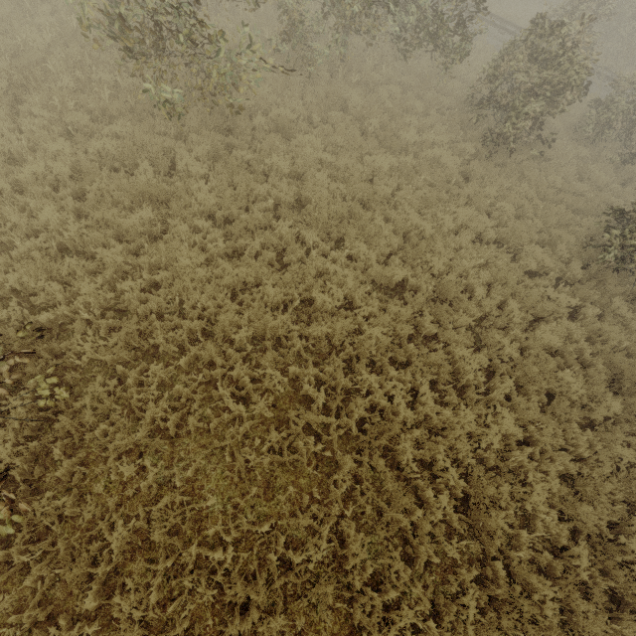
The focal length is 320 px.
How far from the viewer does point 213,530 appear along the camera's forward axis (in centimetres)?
446

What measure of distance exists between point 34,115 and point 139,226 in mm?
4563

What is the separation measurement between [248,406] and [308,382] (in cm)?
119

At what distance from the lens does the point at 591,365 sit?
307 inches

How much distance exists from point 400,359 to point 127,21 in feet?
29.5

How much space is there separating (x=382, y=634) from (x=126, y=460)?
432cm

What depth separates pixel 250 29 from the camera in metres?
12.2

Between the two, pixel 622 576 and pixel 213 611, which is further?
pixel 622 576

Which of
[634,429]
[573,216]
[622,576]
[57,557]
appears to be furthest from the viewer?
[573,216]

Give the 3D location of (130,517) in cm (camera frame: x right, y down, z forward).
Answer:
(-267, 284, 453)

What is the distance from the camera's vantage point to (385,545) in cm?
491

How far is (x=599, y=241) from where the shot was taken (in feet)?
33.1

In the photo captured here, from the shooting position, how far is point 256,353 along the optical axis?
6.15 metres

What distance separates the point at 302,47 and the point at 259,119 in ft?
7.51

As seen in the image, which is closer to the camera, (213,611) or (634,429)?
(213,611)

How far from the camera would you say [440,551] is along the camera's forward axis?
5.21 m

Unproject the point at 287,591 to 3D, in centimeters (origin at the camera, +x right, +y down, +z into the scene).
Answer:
(-43, 389, 452)

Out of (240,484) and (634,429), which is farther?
(634,429)

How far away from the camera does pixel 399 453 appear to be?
5.56 meters

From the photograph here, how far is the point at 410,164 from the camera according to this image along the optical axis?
931 centimetres

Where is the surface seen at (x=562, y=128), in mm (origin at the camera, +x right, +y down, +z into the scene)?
(10646, -8227, 13820)

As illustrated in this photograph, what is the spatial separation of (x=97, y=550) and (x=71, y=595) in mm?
518

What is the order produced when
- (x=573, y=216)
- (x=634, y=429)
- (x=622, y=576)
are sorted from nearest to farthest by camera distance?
(x=622, y=576)
(x=634, y=429)
(x=573, y=216)
